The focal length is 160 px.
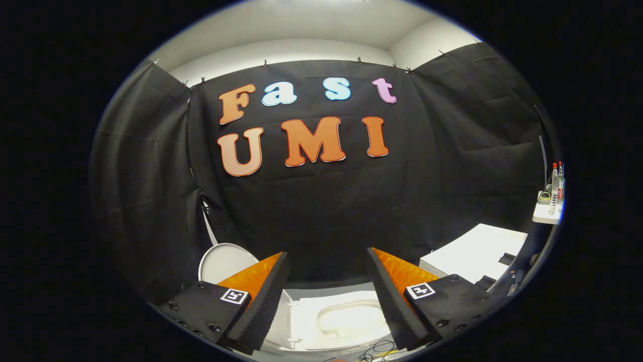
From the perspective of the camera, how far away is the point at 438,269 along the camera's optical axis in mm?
450

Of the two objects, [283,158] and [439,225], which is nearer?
[283,158]

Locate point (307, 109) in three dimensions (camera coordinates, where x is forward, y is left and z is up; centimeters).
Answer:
(101.2, 12.7, 61.3)

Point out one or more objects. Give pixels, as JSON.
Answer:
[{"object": "small white shelf", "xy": [550, 213]}, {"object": "round white lid", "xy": [223, 261]}, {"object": "white toilet", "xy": [346, 319]}]

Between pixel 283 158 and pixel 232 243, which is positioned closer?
pixel 283 158

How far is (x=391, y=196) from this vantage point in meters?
1.14

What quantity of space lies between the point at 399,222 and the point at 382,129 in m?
0.82

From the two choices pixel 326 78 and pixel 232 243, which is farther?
pixel 232 243

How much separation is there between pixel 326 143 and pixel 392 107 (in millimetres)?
665

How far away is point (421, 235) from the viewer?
3.940 feet

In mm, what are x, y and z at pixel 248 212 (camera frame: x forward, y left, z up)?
(1110, 574, -210)

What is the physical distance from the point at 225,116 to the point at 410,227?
173.9 cm

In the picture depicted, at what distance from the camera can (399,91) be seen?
109.5 cm

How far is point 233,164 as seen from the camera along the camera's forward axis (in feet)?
3.33

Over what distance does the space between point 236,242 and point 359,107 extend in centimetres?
160.8

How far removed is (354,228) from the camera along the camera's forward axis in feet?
3.78

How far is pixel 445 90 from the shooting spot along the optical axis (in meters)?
0.84

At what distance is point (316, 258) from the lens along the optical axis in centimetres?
120.1
